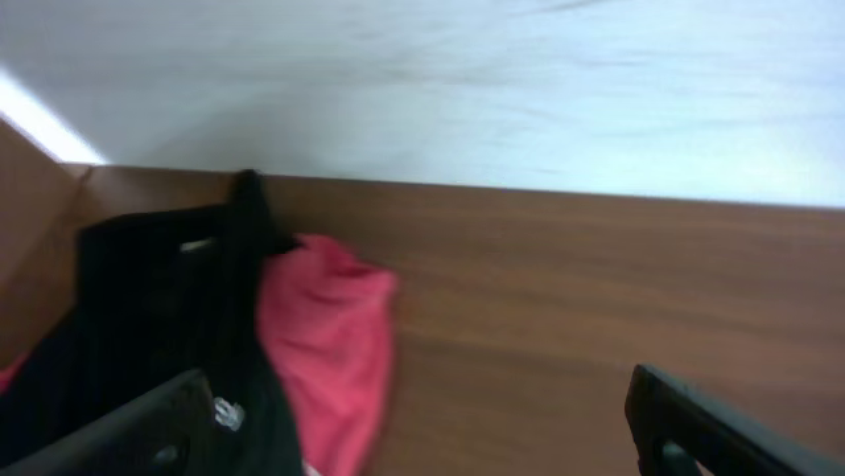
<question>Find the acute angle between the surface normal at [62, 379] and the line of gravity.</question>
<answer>11°</answer>
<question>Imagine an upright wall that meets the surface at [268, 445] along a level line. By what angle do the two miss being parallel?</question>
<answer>60°</answer>
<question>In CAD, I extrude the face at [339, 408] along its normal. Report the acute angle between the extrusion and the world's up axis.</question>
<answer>28°</answer>
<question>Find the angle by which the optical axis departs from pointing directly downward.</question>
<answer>35°</answer>
